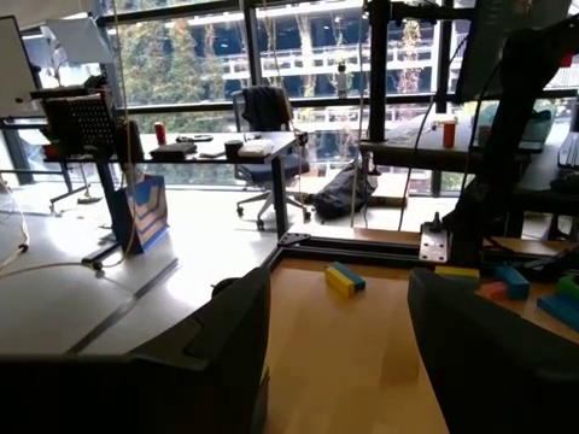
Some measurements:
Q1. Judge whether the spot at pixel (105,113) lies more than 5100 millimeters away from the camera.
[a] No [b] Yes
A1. [a]

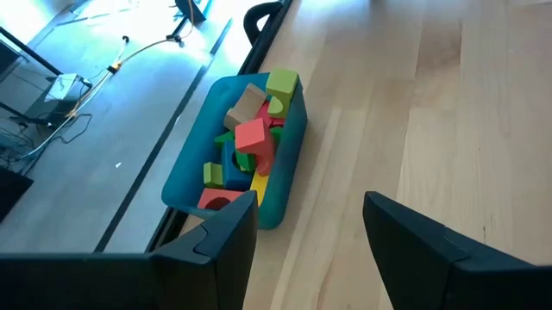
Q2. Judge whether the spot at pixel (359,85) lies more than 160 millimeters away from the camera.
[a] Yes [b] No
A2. [a]

